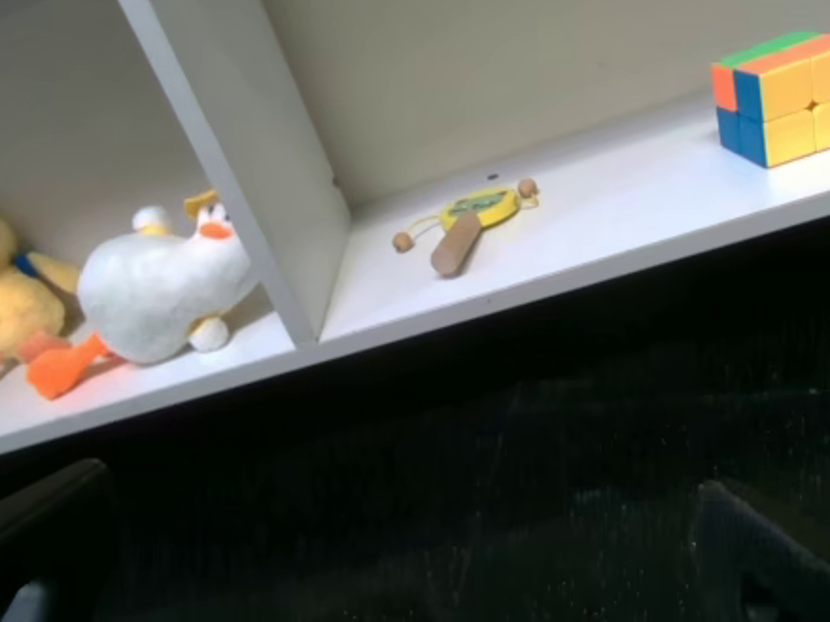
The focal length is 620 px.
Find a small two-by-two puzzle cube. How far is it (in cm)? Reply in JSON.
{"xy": [791, 82], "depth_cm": 30.1}
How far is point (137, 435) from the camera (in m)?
0.478
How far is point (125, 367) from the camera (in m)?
0.371
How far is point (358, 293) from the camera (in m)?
0.359
